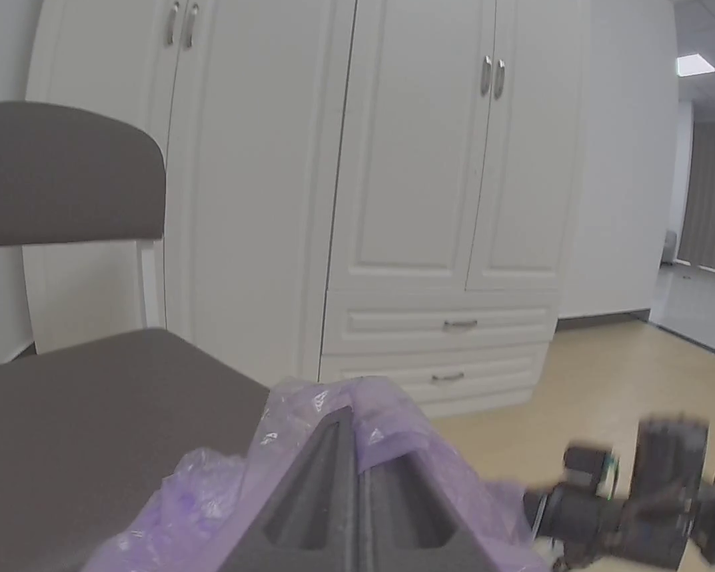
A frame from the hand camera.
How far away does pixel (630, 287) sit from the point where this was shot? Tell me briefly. The camera is separated from pixel (630, 287) by 1962 millimeters.
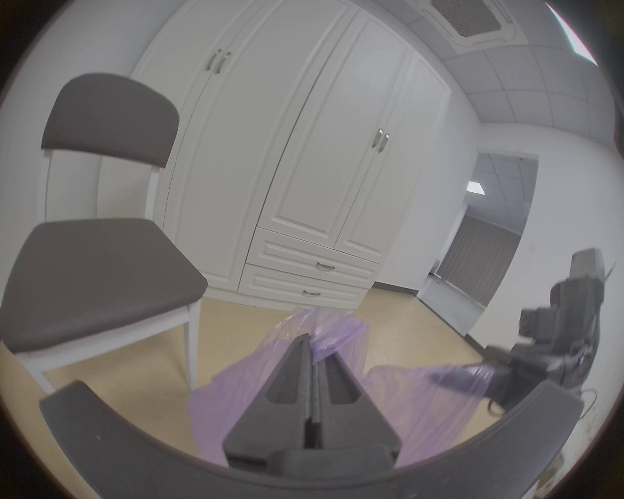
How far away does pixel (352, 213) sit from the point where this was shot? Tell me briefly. The camera is separated from pixel (352, 213) by 838 millimeters.
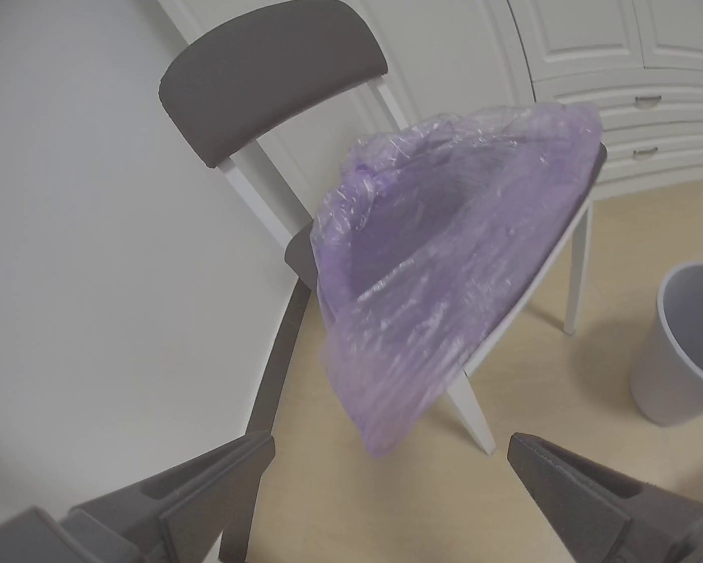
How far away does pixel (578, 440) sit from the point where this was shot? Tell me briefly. The camera is separated from pixel (578, 440) by 314 millimeters.
